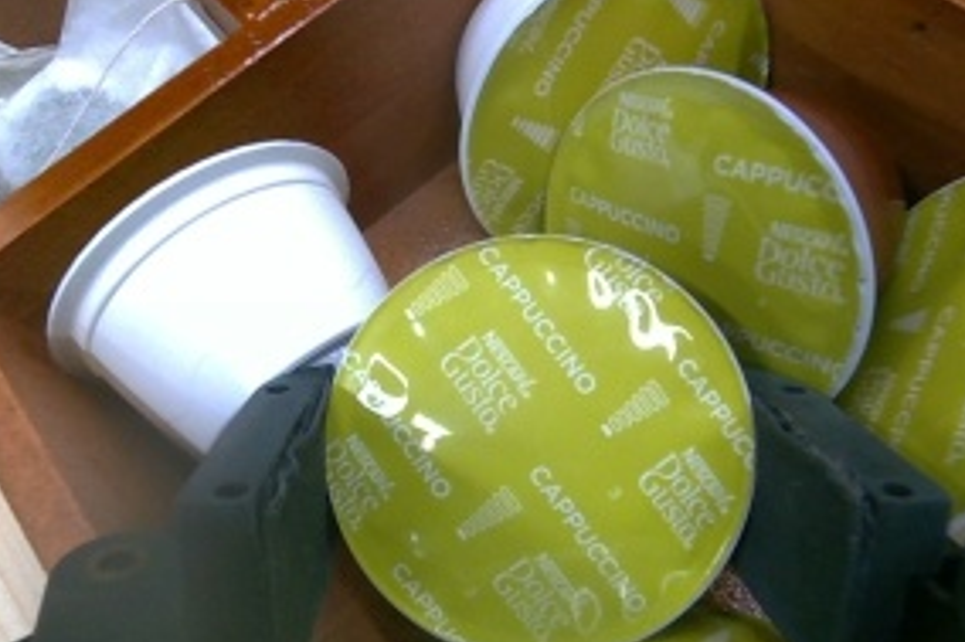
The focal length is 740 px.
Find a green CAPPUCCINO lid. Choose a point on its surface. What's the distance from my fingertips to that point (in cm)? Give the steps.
Where the fingertips would meet: pixel (519, 419), depth ≈ 11.2 cm
Green CAPPUCCINO lid: pixel (538, 412), depth ≈ 7.9 cm
Ahead = object depth - fingertip depth = 7.9 - 11.2 = -3.3 cm
Right of the fingertips ≈ -0.1 cm
Down from the fingertips ≈ -0.3 cm
Total distance = sqrt(ahead^2 + right^2 + down^2) = sqrt((-3.3)^2 + (-0.1)^2 + (-0.3)^2) = 3.3 cm
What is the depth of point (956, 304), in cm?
9.0
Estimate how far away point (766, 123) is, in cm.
9.2
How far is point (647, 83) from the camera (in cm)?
10.4
